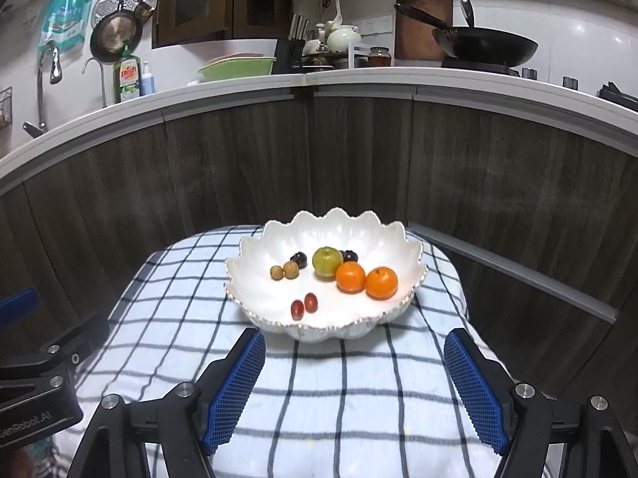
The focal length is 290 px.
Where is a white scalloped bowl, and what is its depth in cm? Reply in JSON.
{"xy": [245, 272], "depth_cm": 41.1}
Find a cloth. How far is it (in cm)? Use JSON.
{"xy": [356, 436], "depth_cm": 23.8}
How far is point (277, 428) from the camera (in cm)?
24.4
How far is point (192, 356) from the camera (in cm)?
31.5
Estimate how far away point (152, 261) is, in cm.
48.3
